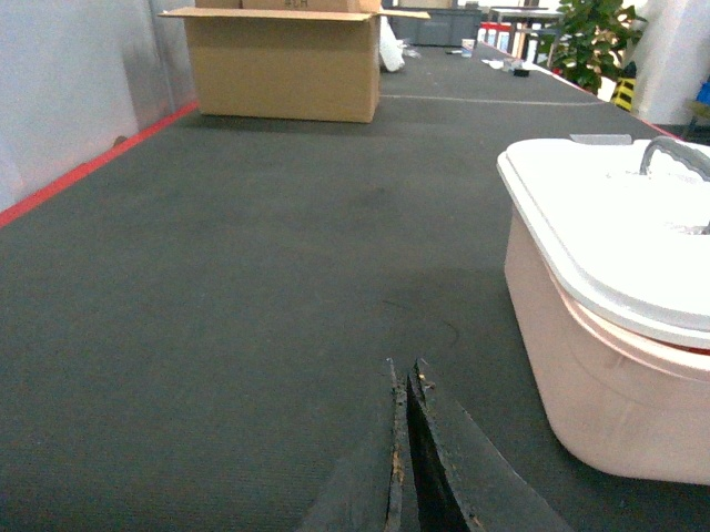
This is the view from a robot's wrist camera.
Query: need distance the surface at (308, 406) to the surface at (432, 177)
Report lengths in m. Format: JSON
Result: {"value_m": 0.577}
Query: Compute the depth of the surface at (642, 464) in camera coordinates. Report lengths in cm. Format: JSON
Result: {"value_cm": 30.4}
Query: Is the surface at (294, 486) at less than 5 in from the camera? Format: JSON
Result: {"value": false}
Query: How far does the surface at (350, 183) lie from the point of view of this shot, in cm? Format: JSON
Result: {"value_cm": 80.7}
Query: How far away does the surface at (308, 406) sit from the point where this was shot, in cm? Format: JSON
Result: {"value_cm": 38.2}
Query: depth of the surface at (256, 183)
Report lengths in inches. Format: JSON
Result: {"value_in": 31.5}
